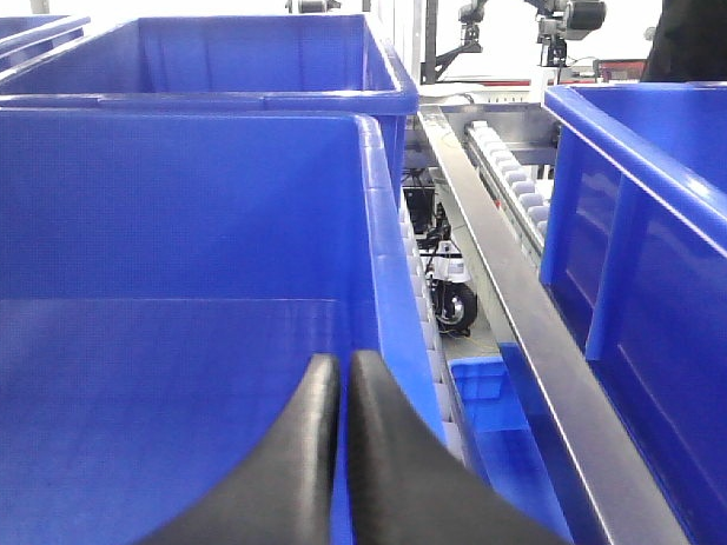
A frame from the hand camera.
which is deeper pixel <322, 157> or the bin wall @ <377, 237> Pixel <322, 157>
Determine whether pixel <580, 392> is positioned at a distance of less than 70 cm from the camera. Yes
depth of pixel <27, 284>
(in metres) Roughly 0.466 m
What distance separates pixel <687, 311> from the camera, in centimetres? Roughly 31.6 cm
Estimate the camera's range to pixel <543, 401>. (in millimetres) Roughly 347 mm
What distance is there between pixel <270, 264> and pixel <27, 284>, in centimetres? Roughly 19.7 cm
